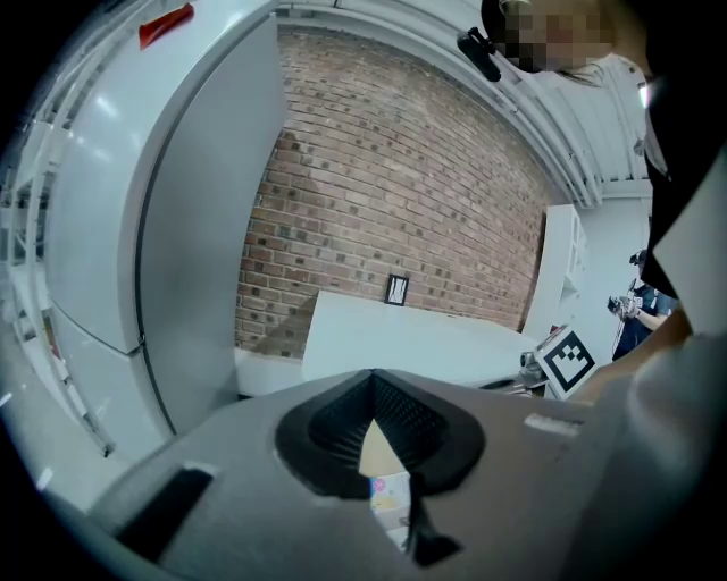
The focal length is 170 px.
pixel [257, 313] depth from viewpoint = 0.731 m.
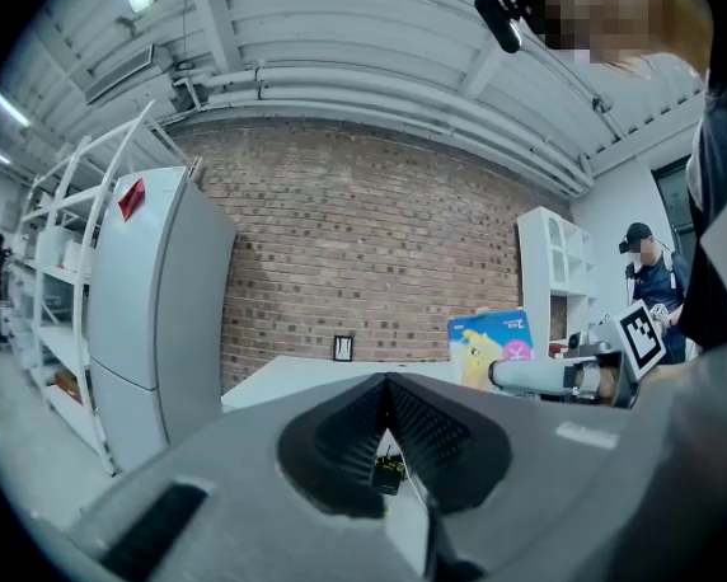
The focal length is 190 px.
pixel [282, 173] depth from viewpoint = 1.148 m.
